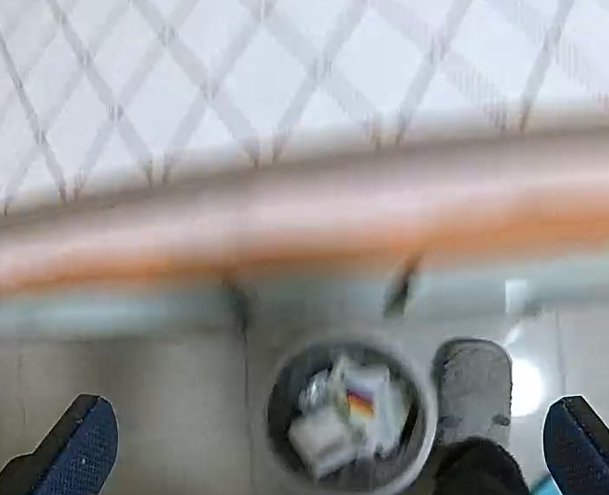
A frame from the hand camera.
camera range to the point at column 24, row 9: 0.373 meters
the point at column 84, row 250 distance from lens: 0.303 meters
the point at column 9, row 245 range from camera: 0.320 meters
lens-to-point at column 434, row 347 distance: 0.911 meters
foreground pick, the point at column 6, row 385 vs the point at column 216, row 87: the point at column 216, row 87
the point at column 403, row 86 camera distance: 0.275 meters
